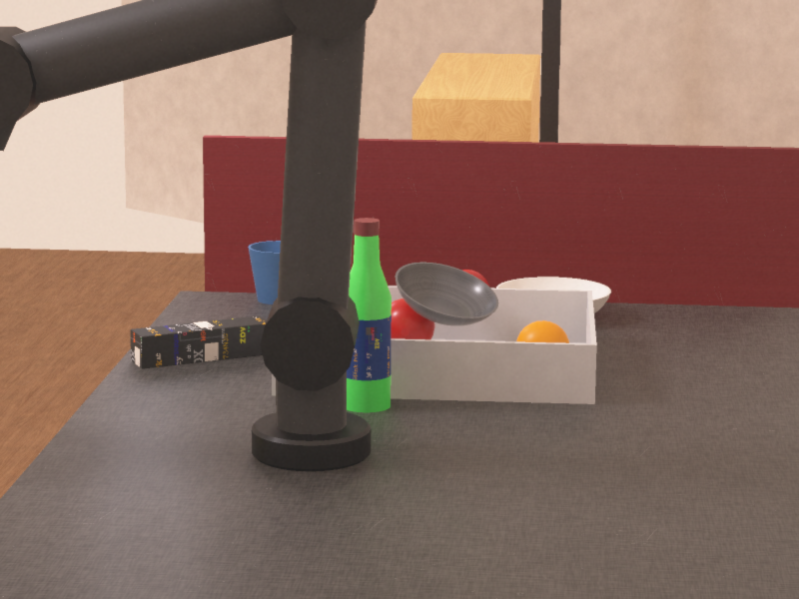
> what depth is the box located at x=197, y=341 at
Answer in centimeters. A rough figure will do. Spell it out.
Two hundred sixty-nine centimetres
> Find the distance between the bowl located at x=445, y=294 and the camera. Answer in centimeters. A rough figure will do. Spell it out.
Two hundred seventy-five centimetres
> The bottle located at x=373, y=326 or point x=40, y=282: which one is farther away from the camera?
Point x=40, y=282
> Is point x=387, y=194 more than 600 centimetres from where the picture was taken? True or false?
False
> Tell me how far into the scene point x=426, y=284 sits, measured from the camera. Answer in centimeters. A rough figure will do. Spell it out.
Two hundred seventy-five centimetres
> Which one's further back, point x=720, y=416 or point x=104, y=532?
Point x=720, y=416
